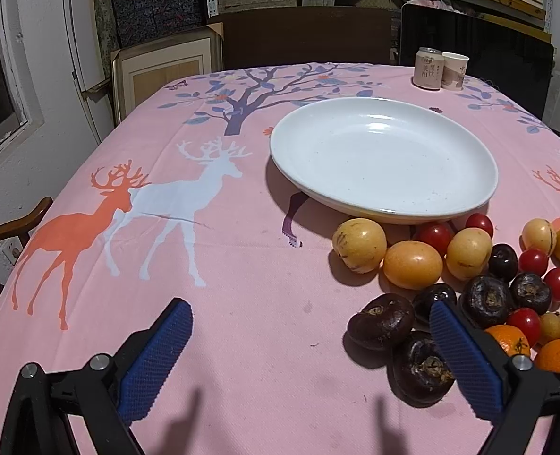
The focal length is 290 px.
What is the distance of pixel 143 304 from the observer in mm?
204

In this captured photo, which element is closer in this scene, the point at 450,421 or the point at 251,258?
the point at 450,421

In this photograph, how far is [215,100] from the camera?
0.511 metres

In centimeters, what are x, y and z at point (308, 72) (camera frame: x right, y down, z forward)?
(5.9, -35.7, 60.3)

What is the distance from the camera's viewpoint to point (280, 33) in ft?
3.841

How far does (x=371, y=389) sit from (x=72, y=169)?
153.9 cm

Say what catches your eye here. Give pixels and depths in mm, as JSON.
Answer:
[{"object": "can", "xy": [428, 68], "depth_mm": 487}, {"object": "fruits", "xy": [486, 301], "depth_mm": 160}, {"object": "bare white plate", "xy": [386, 164], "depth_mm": 306}, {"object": "pink cloth", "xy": [266, 287], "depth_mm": 214}, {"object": "paper cup", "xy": [455, 71], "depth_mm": 489}]

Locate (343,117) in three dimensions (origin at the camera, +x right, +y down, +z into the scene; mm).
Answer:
(86, -153, 377)

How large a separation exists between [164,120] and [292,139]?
26.1 cm

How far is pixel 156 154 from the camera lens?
0.368 m

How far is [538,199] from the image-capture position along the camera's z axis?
25.2cm

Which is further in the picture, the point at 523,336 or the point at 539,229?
the point at 539,229

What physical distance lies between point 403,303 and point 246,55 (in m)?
1.415

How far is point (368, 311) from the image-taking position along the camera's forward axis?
0.552 feet

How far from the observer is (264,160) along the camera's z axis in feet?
1.117

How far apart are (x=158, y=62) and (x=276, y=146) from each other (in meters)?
1.348

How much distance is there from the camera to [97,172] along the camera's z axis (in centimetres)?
34.1

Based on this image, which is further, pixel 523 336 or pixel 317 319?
pixel 317 319
